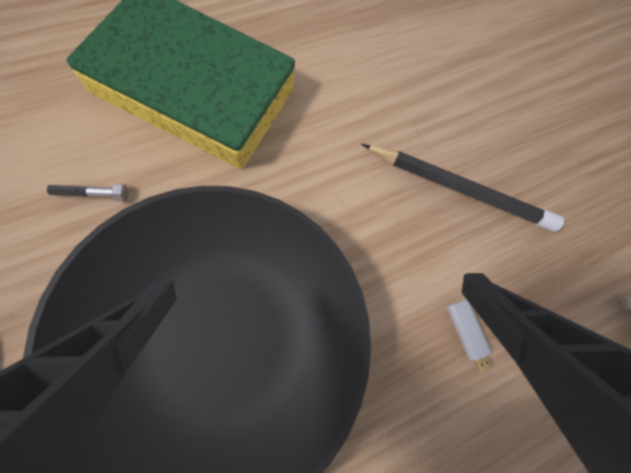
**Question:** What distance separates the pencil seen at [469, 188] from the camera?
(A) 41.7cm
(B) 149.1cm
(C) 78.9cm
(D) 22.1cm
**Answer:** (D) 22.1cm

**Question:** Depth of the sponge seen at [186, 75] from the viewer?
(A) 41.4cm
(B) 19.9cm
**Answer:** (B) 19.9cm

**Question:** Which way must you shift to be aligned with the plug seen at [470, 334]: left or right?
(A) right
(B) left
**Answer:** (A) right

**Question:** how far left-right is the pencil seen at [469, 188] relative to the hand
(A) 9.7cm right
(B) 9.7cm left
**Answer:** (A) 9.7cm right

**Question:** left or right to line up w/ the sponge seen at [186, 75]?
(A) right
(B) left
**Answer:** (B) left

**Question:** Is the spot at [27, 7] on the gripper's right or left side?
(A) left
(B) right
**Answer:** (A) left

